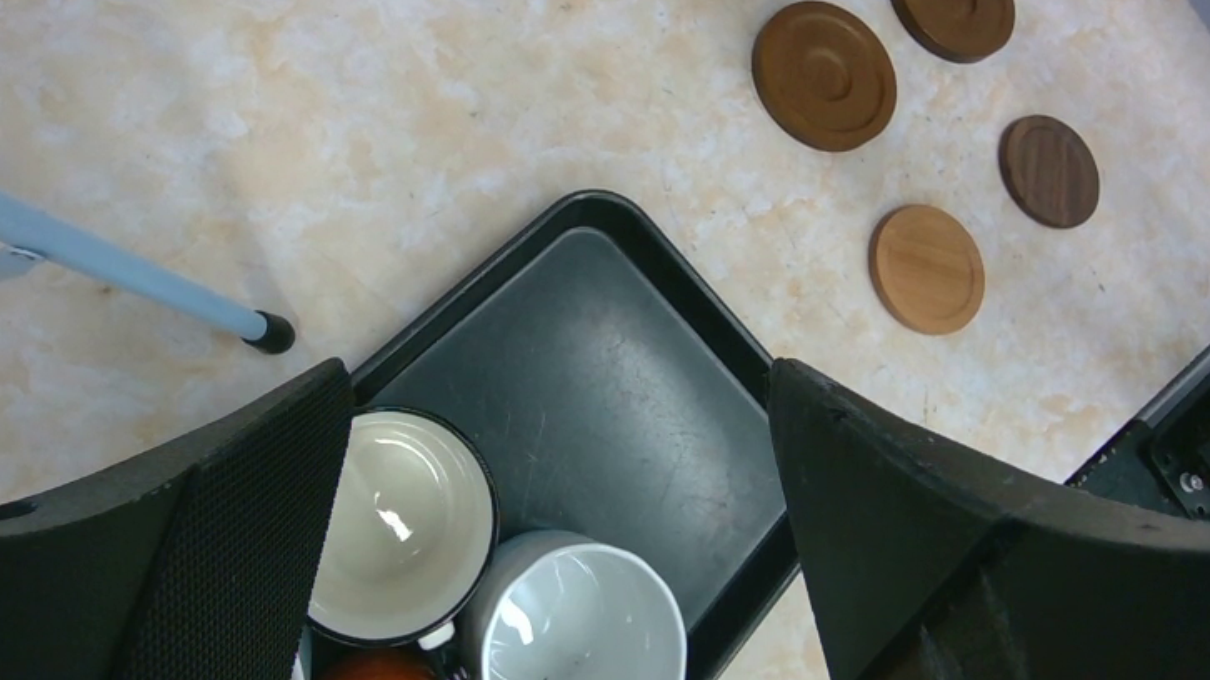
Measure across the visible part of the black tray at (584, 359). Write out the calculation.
Physical size ≈ 24.1 cm
Edges: (468, 276), (788, 578)
Apparent size = √((788 − 468)² + (578 − 276)²) = 440 px
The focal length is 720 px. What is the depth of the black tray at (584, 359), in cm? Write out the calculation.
Distance = focal length × physical size / apparent size = 720 × 24.1 / 440 = 39.4 cm
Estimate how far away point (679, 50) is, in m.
0.478
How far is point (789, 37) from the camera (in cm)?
49.4
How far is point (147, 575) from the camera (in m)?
0.076
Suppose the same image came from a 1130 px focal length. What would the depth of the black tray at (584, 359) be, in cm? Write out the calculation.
Distance = focal length × physical size / apparent size = 1130 × 24.1 / 440 = 61.9 cm
